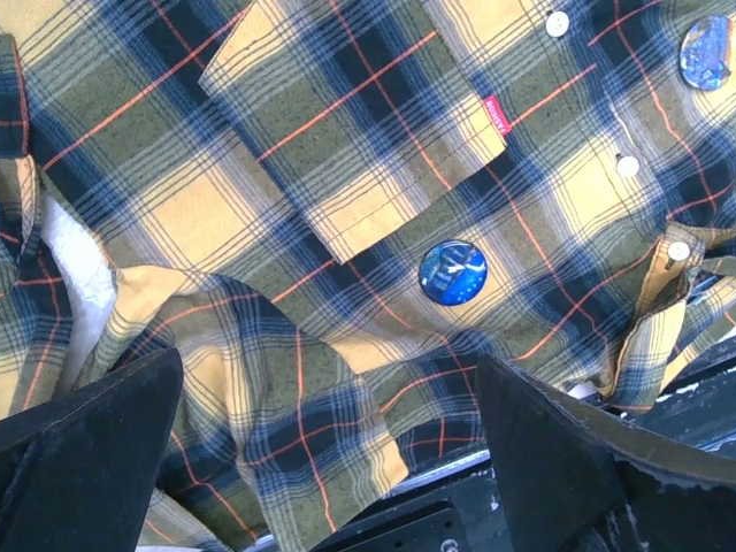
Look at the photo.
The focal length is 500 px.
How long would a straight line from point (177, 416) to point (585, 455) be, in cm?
26.7 cm

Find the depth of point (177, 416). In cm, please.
29.4 cm

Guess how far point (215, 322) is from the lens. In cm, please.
28.5 cm

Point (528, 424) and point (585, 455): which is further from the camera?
Point (528, 424)

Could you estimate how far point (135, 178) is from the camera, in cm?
25.6 cm

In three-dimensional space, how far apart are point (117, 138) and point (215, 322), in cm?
11.1 cm

